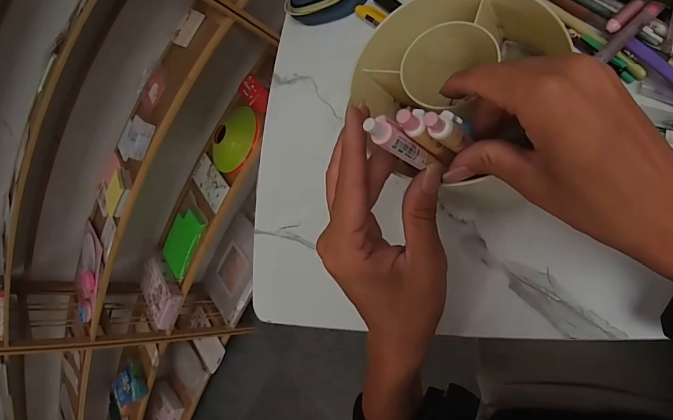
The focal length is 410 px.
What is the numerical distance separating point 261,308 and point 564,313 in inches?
12.09

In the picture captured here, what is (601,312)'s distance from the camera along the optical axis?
235 millimetres

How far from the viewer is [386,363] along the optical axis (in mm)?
239

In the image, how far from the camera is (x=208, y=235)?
1055 mm

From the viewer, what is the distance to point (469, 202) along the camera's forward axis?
31.2 cm

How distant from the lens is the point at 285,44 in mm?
481

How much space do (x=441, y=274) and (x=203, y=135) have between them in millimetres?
1051

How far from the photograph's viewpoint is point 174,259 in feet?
3.749

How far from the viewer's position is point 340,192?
206 mm

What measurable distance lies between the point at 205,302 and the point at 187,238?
1.553ft

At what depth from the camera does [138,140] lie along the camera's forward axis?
79.4cm

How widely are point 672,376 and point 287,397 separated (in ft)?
4.314

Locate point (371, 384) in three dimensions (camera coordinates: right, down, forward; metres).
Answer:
(0.020, 0.120, 0.262)

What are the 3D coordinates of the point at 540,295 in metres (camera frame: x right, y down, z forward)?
(0.149, 0.062, 0.265)

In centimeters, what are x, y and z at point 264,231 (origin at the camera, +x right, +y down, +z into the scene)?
(-8.0, 2.2, 44.3)

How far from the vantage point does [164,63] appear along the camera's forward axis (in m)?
0.861
